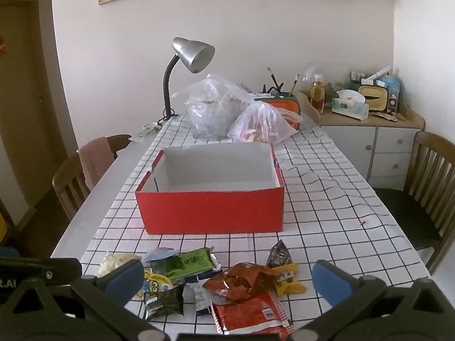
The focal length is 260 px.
Q: What's the minimum gripper opening that fits around the brown-red snack packet near (x=243, y=281)? (in metres) Digits only.
A: 0.052
Q: Estimate the distance from the camera to the box near (x=239, y=174). (in metres) Digits only.
A: 0.651
Q: Need to know how long the brown-red snack packet near (x=243, y=281) is before moving on. (in metres) Digits only.
A: 0.088
Q: How far away does the larger plastic bag near (x=214, y=101) sit from the point where this was shot? (in metres) Digits only.
A: 0.883
